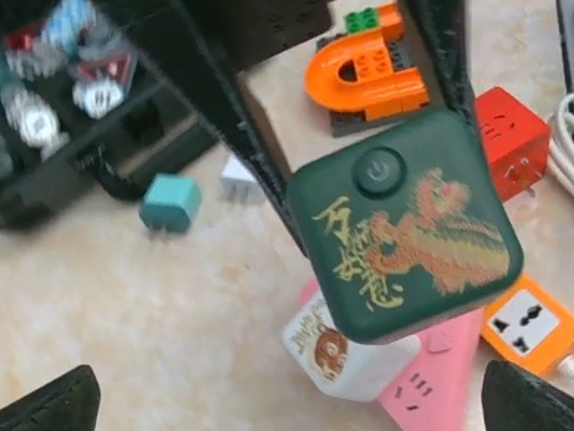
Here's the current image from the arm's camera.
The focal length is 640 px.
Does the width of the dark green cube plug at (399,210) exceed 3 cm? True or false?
true
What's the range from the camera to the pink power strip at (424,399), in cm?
approximately 40 cm
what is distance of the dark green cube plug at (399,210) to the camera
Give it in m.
approximately 0.18 m
